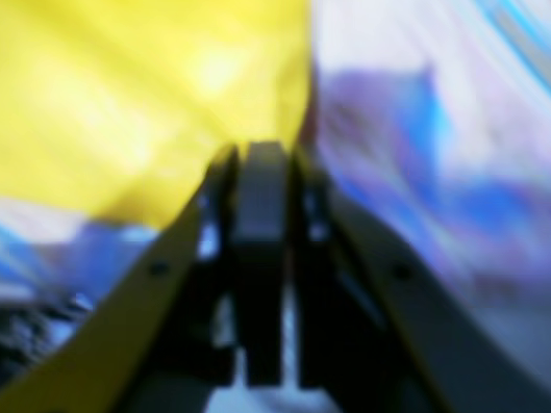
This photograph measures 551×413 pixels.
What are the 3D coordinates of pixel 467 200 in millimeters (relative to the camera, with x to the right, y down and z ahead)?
(51, -2, 152)

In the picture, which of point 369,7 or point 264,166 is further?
point 369,7

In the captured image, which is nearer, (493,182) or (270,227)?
(270,227)

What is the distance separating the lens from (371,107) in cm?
15.1

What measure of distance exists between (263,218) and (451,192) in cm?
7.8

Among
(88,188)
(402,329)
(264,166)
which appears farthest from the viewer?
(88,188)

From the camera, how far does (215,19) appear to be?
14.7 centimetres

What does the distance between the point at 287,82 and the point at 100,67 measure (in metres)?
0.048

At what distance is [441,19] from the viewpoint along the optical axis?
152 mm

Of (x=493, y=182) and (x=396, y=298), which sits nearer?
(x=396, y=298)

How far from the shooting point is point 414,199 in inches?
5.96

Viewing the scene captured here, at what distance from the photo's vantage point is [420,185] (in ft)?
0.497

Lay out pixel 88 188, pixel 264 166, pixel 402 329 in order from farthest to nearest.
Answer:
pixel 88 188 → pixel 264 166 → pixel 402 329

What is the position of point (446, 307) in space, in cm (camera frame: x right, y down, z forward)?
(2.3, 1.3, 7.6)

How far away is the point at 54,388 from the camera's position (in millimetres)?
62

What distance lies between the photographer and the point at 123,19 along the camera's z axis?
145mm

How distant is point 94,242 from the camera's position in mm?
145

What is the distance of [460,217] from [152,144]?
83 mm

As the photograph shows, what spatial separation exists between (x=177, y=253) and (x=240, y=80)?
0.241 feet

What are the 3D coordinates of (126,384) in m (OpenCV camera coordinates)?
(-0.016, 0.020, 0.063)

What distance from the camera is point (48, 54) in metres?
0.144

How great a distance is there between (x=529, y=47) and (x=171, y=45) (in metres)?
0.095

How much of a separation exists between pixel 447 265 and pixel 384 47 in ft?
0.198
